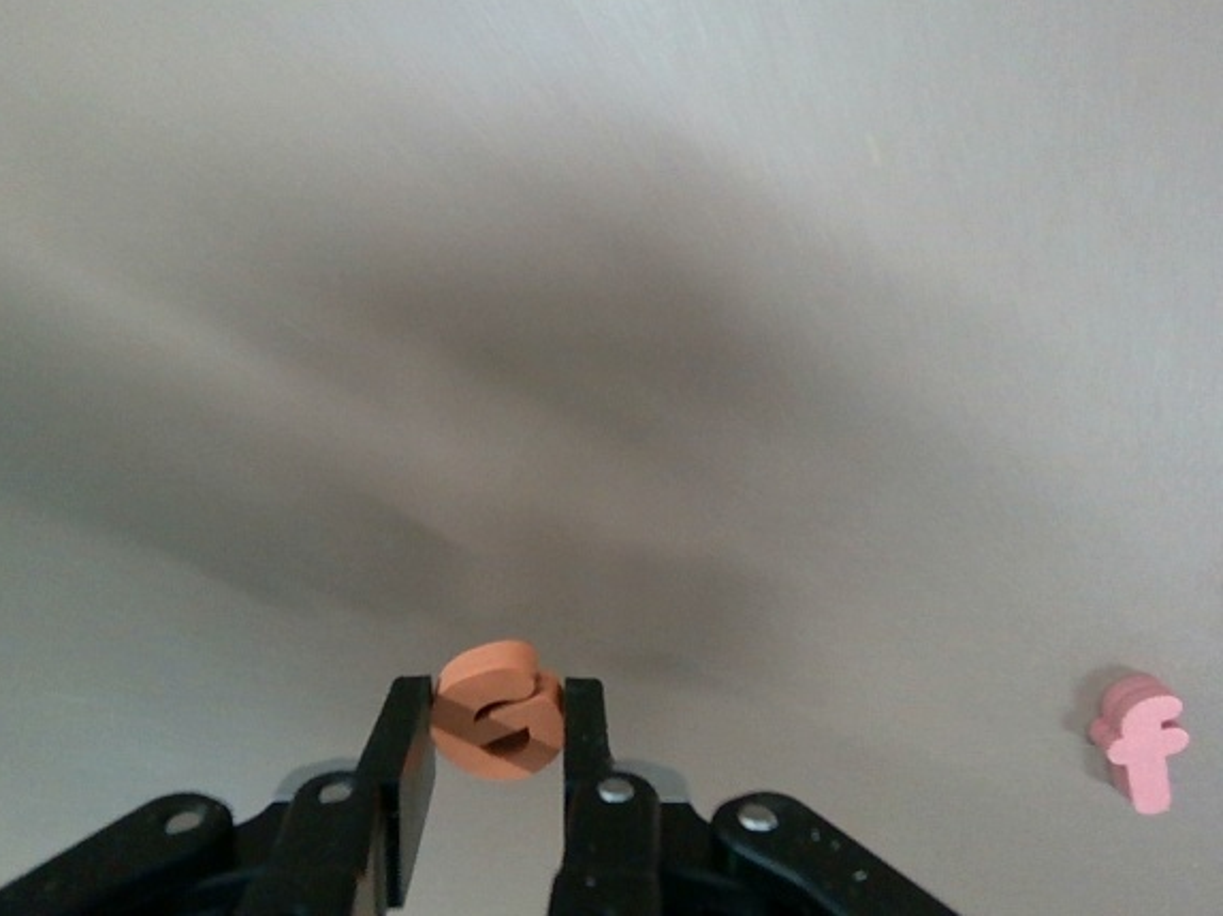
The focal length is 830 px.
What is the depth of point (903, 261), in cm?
16.0
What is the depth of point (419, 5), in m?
0.150
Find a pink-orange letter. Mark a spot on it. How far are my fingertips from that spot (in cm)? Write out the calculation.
Where the fingertips would meet: at (494, 725), depth ≈ 16.4 cm
Pink-orange letter: at (1140, 741), depth ≈ 18.7 cm
Forward = object depth - fingertip depth = 18.7 - 16.4 = 2.3 cm
Right of the fingertips ≈ 14.6 cm
Down from the fingertips ≈ 1.3 cm
Distance = √(forward² + right² + down²) = √(2.3² + 14.6² + 1.3²) = 14.8 cm
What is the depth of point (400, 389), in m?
0.175
